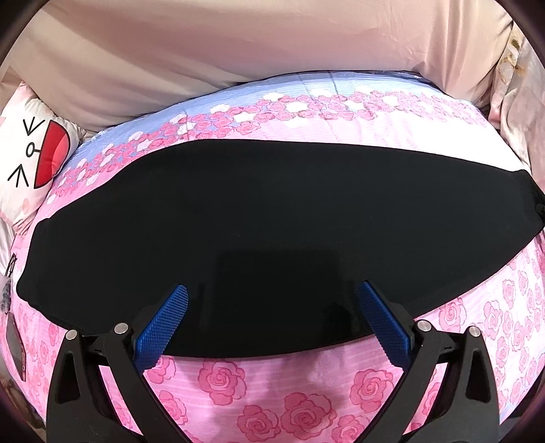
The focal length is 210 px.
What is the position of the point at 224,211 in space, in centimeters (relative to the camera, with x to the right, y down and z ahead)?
(-4.1, -1.0, 18.3)

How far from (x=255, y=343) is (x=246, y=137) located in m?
0.26

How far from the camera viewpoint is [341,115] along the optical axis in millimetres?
290

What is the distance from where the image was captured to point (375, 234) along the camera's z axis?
6.12 inches

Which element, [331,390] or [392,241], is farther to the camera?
[392,241]

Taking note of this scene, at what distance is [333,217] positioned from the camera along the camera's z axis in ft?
0.55

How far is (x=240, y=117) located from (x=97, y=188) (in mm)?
260

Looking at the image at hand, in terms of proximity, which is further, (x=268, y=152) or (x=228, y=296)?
(x=268, y=152)

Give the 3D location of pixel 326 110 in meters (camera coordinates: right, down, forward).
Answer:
(0.093, -0.188, 0.305)

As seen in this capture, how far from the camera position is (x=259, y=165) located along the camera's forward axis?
206 mm

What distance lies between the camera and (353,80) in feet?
1.18

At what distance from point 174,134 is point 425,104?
0.51 meters

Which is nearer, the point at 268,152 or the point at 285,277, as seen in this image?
the point at 285,277

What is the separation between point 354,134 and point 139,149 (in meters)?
0.36

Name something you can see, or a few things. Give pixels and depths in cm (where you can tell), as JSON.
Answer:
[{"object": "white cartoon-face pillow", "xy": [37, 150]}, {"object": "pink rose-print quilt", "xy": [307, 385], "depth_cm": 10.8}]

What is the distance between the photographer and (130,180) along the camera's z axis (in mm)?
220

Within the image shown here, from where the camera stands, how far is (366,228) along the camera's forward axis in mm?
160

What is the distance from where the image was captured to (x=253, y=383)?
0.11 metres
